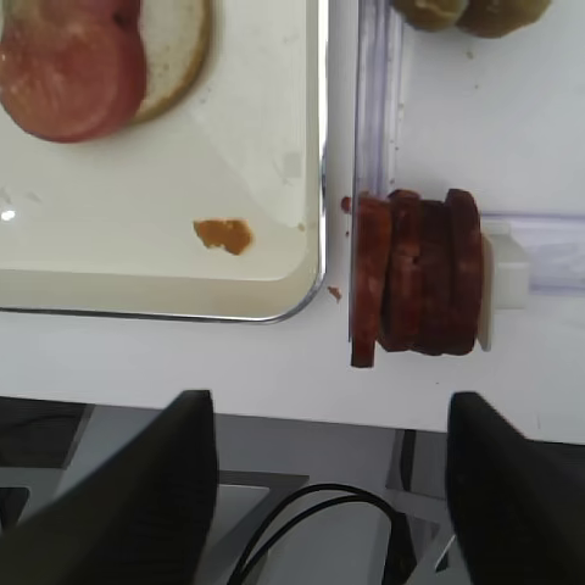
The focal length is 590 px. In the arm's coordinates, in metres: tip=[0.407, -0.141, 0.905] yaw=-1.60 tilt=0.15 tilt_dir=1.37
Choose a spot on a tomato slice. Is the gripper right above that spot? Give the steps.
Tomato slice: pixel (67, 70)
Spot straight below the gripper: (362, 278)
Gap right in the image ≈ -0.116 m
Gap up in the image ≈ 0.060 m
Image right, in the arm's axes = (cos(yaw), sin(yaw)) = (cos(-1.60), sin(-1.60)) = (-0.029, -1.000)
Image up, in the arm's axes = (-sin(yaw), cos(yaw)) = (1.000, -0.029)
Move = gap right × image right + gap up × image up = -0.116 × (-0.029, -1.000) + 0.060 × (1.000, -0.029) = (0.063, 0.114) m
Target = tip + move = (0.407, -0.141) + (0.063, 0.114) = (0.470, -0.027) m
Distance to move = √(0.063² + 0.114²) = 0.130 m
Lined up (within 0.02 m)? 0.130 ≥ 0.02, so no
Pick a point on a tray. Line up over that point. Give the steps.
Tray: pixel (78, 228)
Spot straight below the gripper: (362, 278)
Gap right in the image ≈ -0.134 m
Gap up in the image ≈ -0.009 m, ignoring height (the point only appears above the landing spot because of the viewpoint)
Image right, in the arm's axes = (cos(yaw), sin(yaw)) = (cos(-1.60), sin(-1.60)) = (-0.029, -1.000)
Image up, in the arm's axes = (-sin(yaw), cos(yaw)) = (1.000, -0.029)
Move = gap right × image right + gap up × image up = -0.134 × (-0.029, -1.000) + (-0.009) × (1.000, -0.029) = (-0.005, 0.134) m
Target = tip + move = (0.407, -0.141) + (-0.005, 0.134) = (0.402, -0.007) m
Distance to move = √((-0.005)² + 0.134²) = 0.134 m
Lined up already (within 0.02 m)? 0.134 ≥ 0.02, so no
